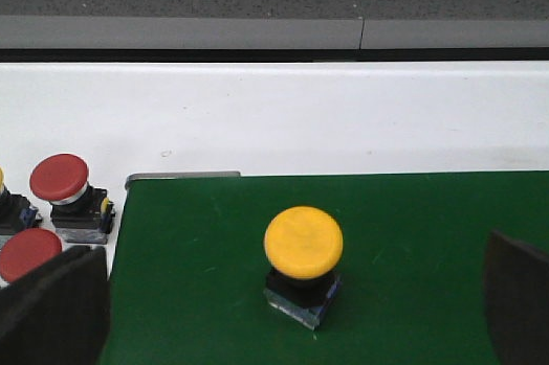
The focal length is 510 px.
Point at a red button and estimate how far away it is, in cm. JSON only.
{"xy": [35, 246], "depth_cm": 31.2}
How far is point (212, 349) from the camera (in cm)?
28.2
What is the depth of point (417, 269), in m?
0.311
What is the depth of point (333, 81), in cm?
50.2
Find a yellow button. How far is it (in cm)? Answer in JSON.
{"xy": [302, 237], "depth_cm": 25.3}
